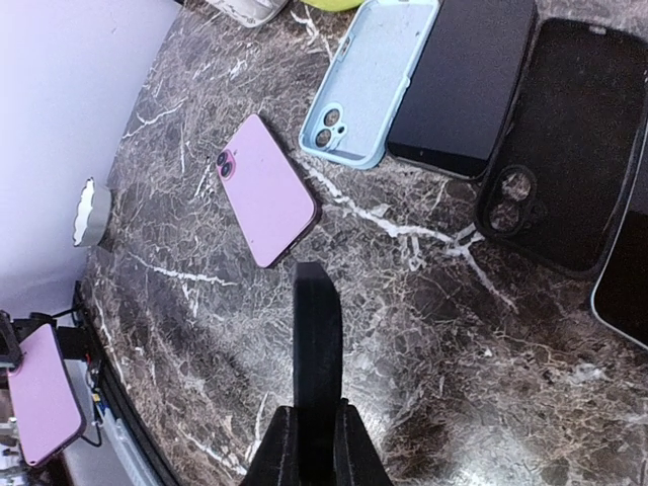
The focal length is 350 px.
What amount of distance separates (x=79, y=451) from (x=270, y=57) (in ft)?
2.853

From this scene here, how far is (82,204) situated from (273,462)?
740 mm

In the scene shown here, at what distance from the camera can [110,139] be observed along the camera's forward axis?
0.663 meters

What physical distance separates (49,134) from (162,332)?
54.8 cm

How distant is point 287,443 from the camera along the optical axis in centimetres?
7.0

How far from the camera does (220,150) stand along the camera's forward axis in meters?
0.355

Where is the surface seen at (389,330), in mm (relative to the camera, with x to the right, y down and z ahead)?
(44, 52, 199)

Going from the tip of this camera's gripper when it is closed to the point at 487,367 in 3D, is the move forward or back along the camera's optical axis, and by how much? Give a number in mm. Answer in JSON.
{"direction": "forward", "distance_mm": 65}

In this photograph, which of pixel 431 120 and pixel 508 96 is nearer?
pixel 508 96

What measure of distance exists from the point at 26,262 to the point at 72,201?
179 millimetres

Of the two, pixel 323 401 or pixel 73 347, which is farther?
pixel 73 347

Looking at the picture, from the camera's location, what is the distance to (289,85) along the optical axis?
0.990ft

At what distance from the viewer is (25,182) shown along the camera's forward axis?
553mm

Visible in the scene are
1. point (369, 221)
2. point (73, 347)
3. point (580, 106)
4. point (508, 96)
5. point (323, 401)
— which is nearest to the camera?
point (323, 401)

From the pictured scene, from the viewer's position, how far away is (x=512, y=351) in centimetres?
15.2

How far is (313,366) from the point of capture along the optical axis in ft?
0.279

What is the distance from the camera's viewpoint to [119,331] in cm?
45.6

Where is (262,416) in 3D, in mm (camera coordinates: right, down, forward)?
(-41, 136, 249)

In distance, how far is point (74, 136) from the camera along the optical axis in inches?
23.78

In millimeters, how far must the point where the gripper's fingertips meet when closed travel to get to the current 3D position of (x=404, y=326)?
113

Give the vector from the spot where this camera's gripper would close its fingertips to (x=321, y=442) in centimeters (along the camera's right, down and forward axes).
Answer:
(0.1, -0.2, -1.7)

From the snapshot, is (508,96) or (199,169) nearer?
(508,96)

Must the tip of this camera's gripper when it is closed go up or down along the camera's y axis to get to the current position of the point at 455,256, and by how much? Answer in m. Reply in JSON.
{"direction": "up", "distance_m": 0.045}

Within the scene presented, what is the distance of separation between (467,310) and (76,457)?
91.8cm

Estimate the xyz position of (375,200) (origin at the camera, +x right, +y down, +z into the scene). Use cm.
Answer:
(3.9, -2.8, 22.2)

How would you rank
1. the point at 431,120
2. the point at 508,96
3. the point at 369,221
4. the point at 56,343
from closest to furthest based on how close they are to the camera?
1. the point at 508,96
2. the point at 431,120
3. the point at 369,221
4. the point at 56,343

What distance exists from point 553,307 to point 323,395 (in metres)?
0.131
